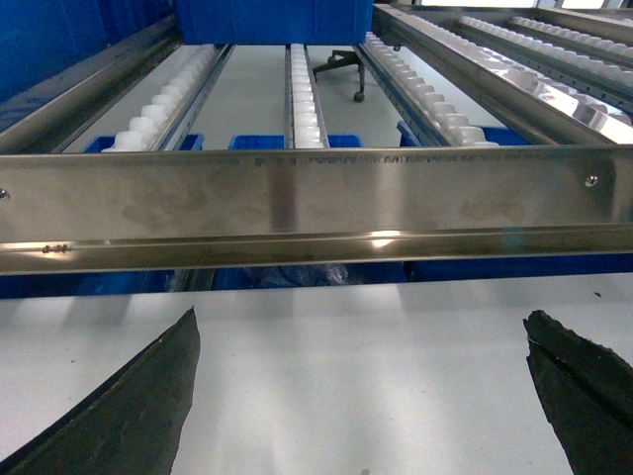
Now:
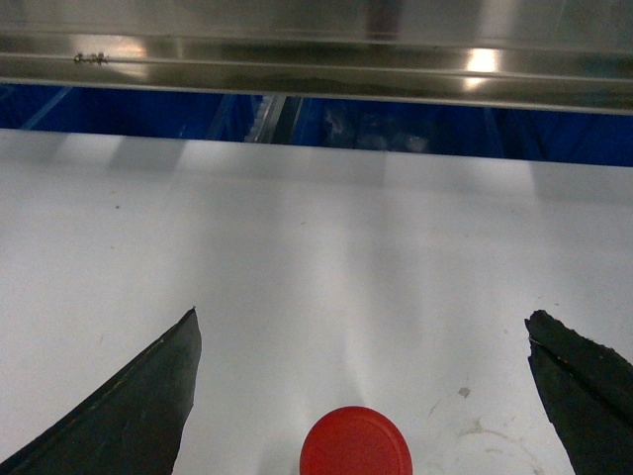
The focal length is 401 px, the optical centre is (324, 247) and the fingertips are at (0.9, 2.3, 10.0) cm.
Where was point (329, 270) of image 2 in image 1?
[255, 391]
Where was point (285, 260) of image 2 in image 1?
[220, 387]
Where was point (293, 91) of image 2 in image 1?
[215, 264]
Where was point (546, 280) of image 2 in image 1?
[415, 374]
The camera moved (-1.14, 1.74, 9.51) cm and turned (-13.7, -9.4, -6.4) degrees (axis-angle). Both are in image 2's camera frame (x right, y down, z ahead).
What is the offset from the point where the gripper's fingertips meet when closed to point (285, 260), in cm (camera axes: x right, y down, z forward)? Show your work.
Match in image 1: (220, 387)
Lens distortion: small
With the camera's turn undone = (220, 387) rotated by (13.7, 9.4, 6.4) degrees = (283, 276)
Parallax in y = 276 - 260 = 16 px
Pixels from centre = 276 - 247 = 29 px
Depth = (focal length * move down - pixels from centre * move ahead) / parallax = (401 * 1.74 - 29 * 9.51) / 16 = (697.74 - 275.79) / 16 = 421.95 / 16 = 26.4 cm
Right of the camera = (x - centre x) * depth / focal length = (285 - 324) * 26.4 / 401 = -2.6 cm
Down from the camera = (y - centre y) * depth / focal length = (260 - 247) * 26.4 / 401 = 0.9 cm
Offset = (right, down, depth) - fingertips = (-2.6, 0.9, 26.4) - (0.9, 2.3, 10.0) = (-3.5, -1.4, 16.4) cm
Between the fingers? no
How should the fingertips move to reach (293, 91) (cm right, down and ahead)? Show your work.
Match in image 1: (215, 264)
Lens distortion: small
With the camera's turn undone = (215, 264) rotated by (13.7, 9.4, 6.4) degrees = (286, 159)
Parallax in y = 159 - 91 = 68 px
Pixels from centre = 159 - 247 = -88 px
Depth = (focal length * move down - pixels from centre * move ahead) / parallax = (401 * 1.74 - (-88) * 9.51) / 68 = (697.74 - (-836.88)) / 68 = 1534.62 / 68 = 22.6 cm
Right of the camera = (x - centre x) * depth / focal length = (293 - 324) * 22.6 / 401 = -1.7 cm
Down from the camera = (y - centre y) * depth / focal length = (91 - 247) * 22.6 / 401 = -8.8 cm
Offset = (right, down, depth) - fingertips = (-1.7, -8.8, 22.6) - (0.9, 2.3, 10.0) = (-2.6, -11.1, 12.6) cm
Between the fingers? no
